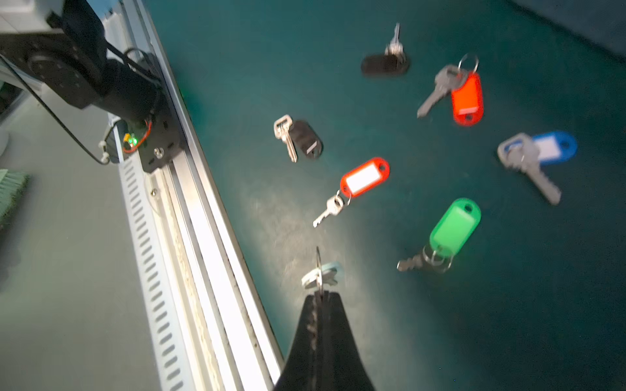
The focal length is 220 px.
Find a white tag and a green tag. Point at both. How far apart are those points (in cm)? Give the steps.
White tag: at (368, 175), depth: about 20.7 cm
Green tag: at (457, 224), depth: about 17.6 cm
Difference across the image: about 7.4 cm
Depth difference = 20.7 - 17.6 = 3.1 cm
Straight-line distance = sqrt(difference across the image^2 + depth difference^2) = sqrt(7.4^2 + 3.1^2) = 8.0 cm
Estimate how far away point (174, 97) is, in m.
0.32
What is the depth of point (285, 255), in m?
0.22
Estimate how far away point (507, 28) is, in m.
0.20
